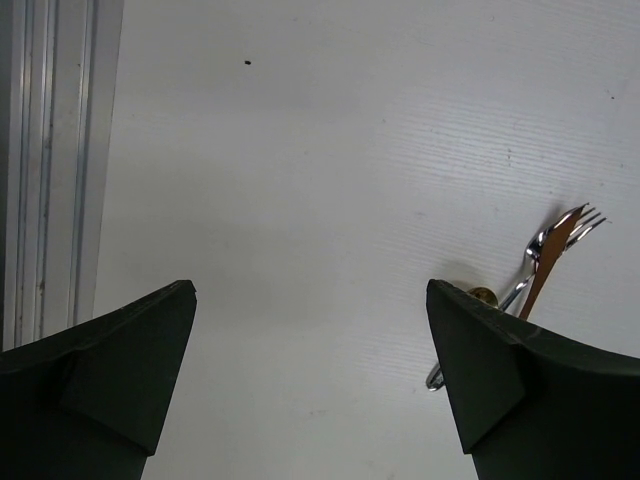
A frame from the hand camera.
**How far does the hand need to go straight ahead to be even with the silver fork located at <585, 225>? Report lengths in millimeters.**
About 125 mm

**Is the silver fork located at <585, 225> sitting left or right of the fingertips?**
Right

